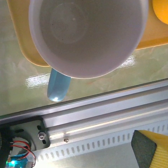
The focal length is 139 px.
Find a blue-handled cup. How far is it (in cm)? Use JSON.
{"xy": [86, 35], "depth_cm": 18.7}
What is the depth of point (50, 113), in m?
0.248
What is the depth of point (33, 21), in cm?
8.9
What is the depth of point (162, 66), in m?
0.234
